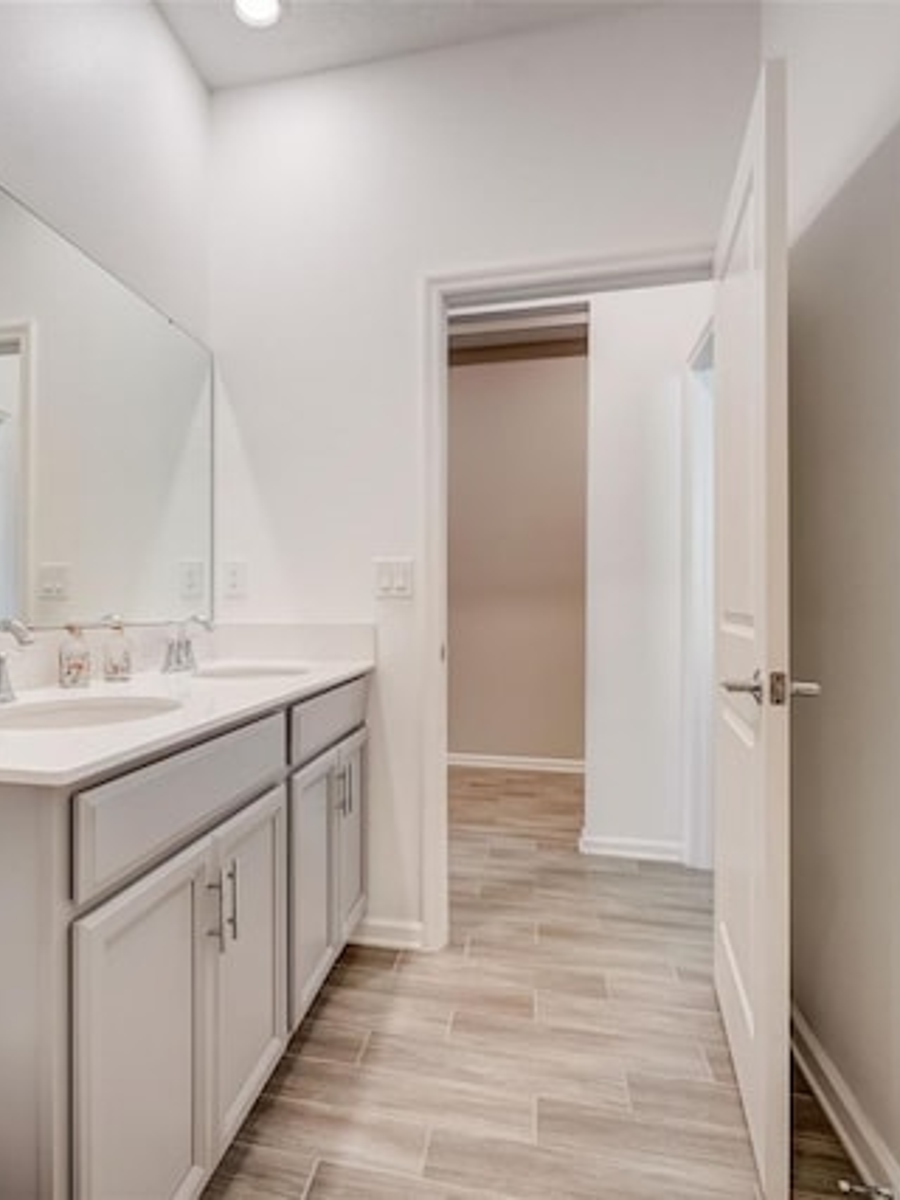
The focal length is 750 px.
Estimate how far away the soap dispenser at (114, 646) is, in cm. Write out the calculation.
Endpoints: (116, 618), (116, 682)
Physical size: about 15.9 cm
Size in the image = 682 - 618 = 64 px
Depth = focal length * physical size / size in the image = 750 * 15.9 / 64 = 186.3 cm
